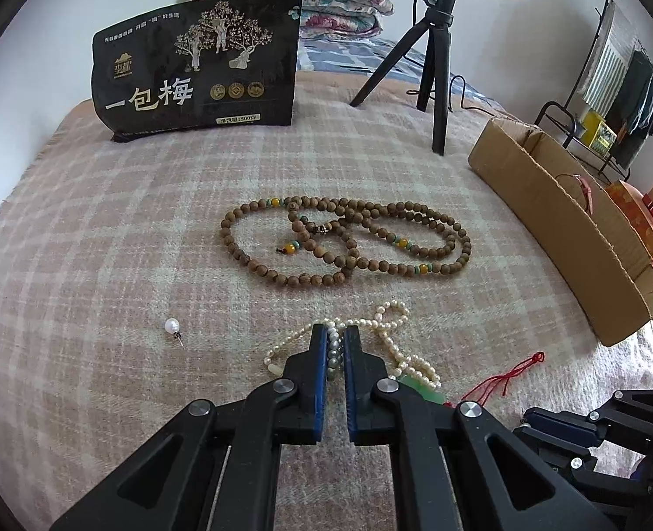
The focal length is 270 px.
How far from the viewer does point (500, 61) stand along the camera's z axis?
1108 millimetres

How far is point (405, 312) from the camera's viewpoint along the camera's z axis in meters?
0.148

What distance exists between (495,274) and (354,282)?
10.9 cm

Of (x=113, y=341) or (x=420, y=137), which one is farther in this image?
(x=420, y=137)

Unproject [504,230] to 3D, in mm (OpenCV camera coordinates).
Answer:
(159, -32, 202)

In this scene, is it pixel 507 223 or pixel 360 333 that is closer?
pixel 360 333

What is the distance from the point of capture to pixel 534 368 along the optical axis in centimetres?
13.2

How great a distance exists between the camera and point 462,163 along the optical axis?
0.258 meters

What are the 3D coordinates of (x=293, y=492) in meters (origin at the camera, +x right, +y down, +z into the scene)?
(-0.016, 0.103, 0.090)

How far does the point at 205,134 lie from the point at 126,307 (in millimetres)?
189

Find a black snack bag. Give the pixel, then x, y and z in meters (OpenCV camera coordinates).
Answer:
(197,67), at (-0.128, -0.193, 0.189)

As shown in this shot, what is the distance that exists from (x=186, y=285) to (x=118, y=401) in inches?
3.14

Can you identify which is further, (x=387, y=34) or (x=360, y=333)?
(x=387, y=34)

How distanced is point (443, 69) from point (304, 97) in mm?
178

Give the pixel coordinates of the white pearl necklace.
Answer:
[383,333]

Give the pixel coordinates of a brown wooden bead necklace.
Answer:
(345,251)

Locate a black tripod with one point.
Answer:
(433, 67)

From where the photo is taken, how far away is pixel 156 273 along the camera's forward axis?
0.141 metres

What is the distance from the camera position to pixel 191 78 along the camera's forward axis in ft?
0.644

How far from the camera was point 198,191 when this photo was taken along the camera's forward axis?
7.21 inches

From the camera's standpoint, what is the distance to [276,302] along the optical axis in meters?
0.143
